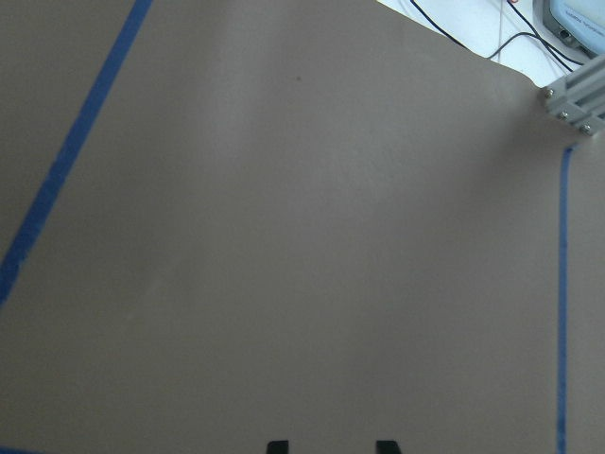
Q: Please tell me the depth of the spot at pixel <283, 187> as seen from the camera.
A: The camera is 11.6 inches from the spot at pixel <283, 187>.
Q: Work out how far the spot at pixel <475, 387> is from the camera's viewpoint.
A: Roughly 13.1 inches from the viewpoint.
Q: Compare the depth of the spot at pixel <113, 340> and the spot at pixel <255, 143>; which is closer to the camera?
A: Going with the spot at pixel <113, 340>.
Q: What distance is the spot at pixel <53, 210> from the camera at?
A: Around 9.1 inches.
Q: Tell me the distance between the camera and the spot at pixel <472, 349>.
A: The spot at pixel <472, 349> sits about 13.4 inches away.
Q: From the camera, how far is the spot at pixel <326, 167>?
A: Close to 12.2 inches.
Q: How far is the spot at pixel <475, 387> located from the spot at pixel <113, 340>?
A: I'd say 10.2 inches.
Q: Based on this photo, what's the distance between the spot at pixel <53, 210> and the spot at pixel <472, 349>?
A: Close to 11.9 inches.
